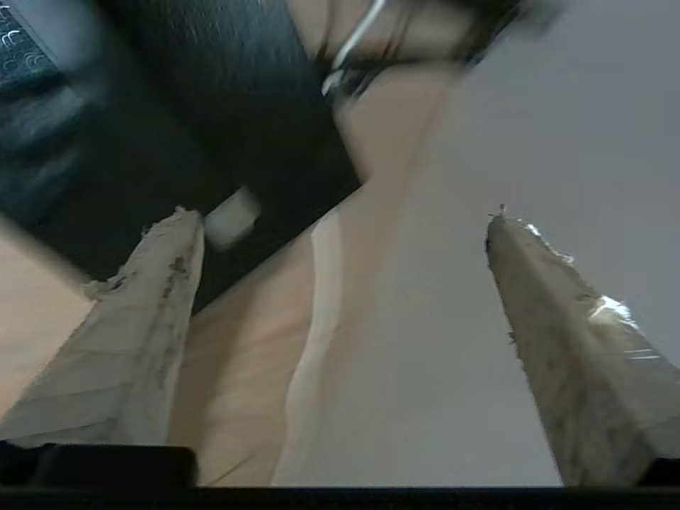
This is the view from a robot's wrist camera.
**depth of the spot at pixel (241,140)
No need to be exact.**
0.25 m.

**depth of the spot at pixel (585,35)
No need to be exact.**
0.38 m.

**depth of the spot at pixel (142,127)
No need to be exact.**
0.22 m.

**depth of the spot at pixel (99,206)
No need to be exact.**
0.23 m.

